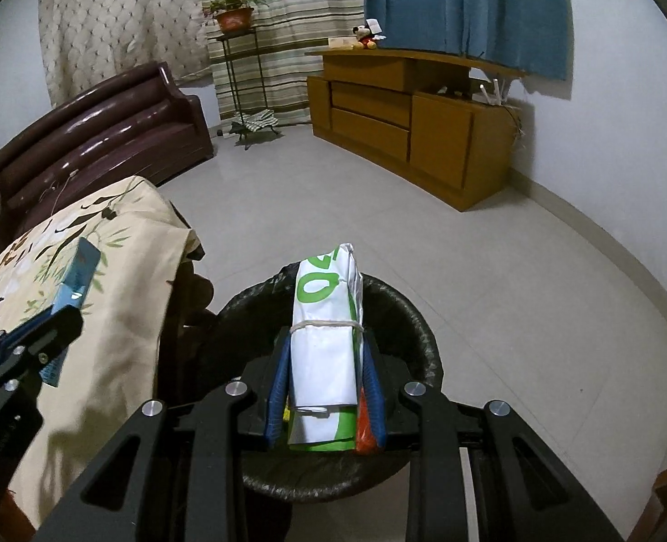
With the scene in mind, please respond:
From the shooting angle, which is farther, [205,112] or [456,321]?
[205,112]

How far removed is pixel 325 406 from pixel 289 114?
2474mm

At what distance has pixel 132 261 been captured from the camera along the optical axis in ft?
0.664

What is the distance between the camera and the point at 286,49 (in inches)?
67.58

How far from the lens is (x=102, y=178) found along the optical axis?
4.241 ft

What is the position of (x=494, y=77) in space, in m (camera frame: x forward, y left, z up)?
(1.011, -0.840, 0.992)

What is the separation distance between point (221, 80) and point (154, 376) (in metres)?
2.605

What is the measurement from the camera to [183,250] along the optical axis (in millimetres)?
253

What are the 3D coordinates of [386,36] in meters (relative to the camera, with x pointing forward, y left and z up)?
(1.234, -0.333, 1.414)

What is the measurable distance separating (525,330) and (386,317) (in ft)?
2.462

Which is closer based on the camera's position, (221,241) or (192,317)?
(192,317)

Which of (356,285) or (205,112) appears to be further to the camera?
(205,112)

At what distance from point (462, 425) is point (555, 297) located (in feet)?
3.612

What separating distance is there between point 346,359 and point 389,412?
0.029 metres

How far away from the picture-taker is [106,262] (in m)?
0.195

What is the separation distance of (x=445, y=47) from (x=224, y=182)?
1.594 metres

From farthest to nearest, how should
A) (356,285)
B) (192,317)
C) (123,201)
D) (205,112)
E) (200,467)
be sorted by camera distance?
(205,112) → (192,317) → (123,201) → (356,285) → (200,467)

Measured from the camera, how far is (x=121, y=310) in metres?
0.171

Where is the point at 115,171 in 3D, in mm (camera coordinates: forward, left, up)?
(1349, 1427, 650)

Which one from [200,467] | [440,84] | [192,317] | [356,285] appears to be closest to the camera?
[200,467]

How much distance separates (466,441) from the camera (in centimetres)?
6.3

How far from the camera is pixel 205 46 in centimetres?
169.4

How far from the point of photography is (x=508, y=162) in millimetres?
1190
